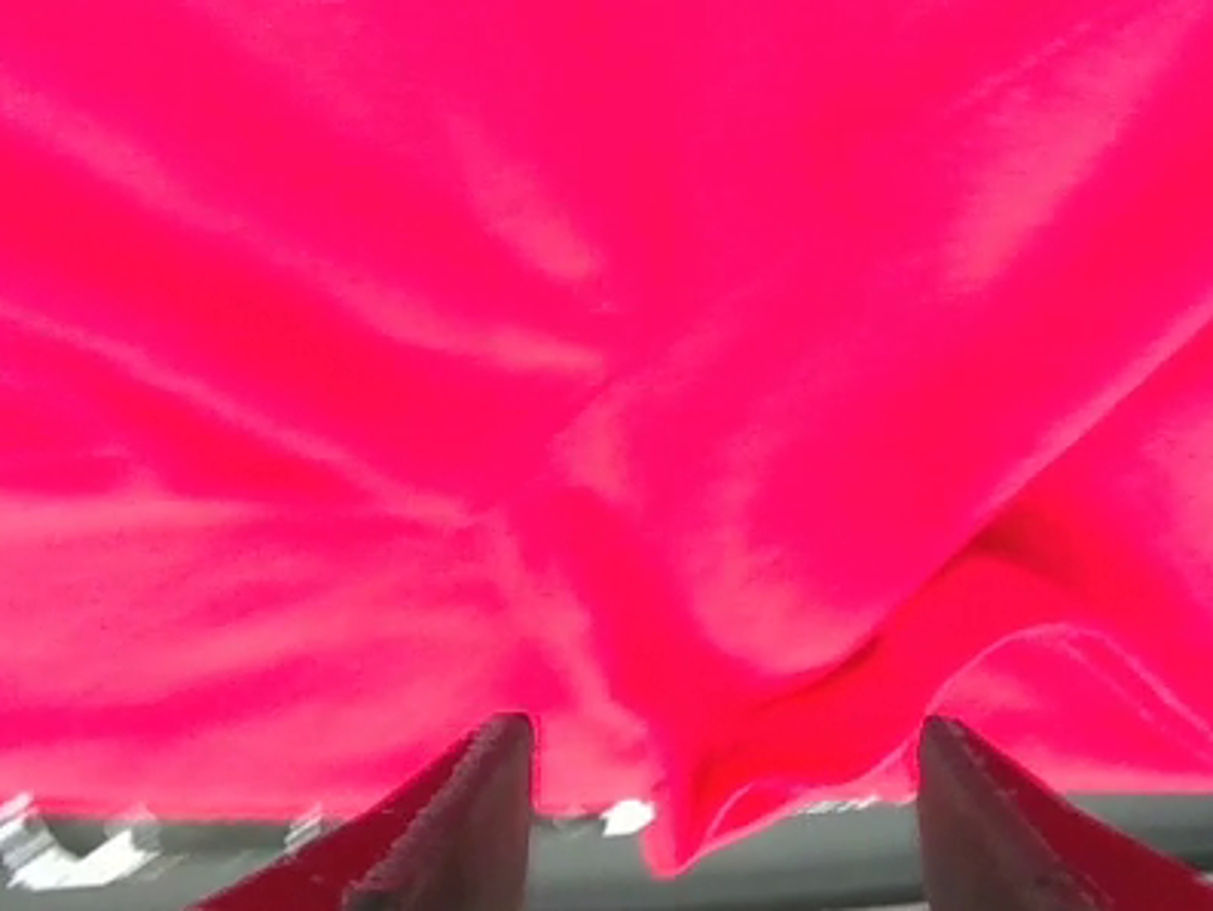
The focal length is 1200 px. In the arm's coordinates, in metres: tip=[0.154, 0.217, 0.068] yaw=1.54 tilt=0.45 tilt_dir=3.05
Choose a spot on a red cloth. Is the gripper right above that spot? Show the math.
Red cloth: at (719, 313)
Where the gripper would land: (716, 594)
Gap right in the image ≈ 0.002 m
Gap up in the image ≈ 0.044 m
Image right, in the arm's axes = (cos(yaw), sin(yaw)) = (cos(1.54), sin(1.54)) = (0.031, 1.000)
Image up, in the arm's axes = (-sin(yaw), cos(yaw)) = (-1.000, 0.031)
Move = gap right · image right + gap up · image up = 0.002 · (0.031, 1.000) + 0.044 · (-1.000, 0.031) = (-0.044, 0.003) m
New position = tip + move = (0.154, 0.217) + (-0.044, 0.003) = (0.110, 0.220) m
Length of the move = √((-0.044)² + 0.003²) = 0.044 m
Lined up (within 0.02 m)? 0.044 ≥ 0.02, so no
